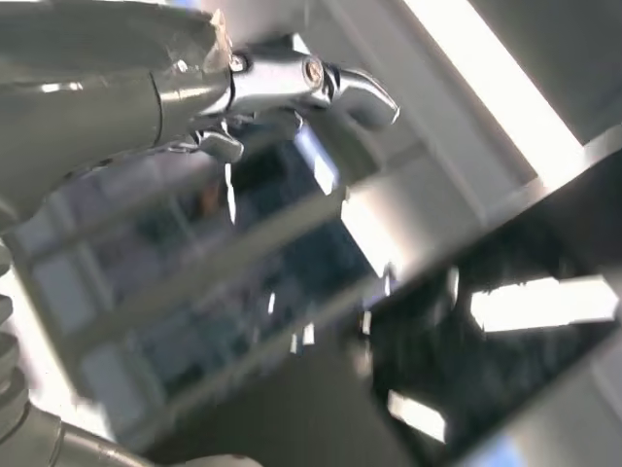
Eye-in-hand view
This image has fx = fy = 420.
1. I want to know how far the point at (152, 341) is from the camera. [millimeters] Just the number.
2164
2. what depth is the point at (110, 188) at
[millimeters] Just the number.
2345
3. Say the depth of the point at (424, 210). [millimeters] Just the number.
2356
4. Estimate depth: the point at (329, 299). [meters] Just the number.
2.329
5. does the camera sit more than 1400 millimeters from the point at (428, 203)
Yes
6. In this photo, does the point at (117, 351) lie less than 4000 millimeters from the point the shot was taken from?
Yes
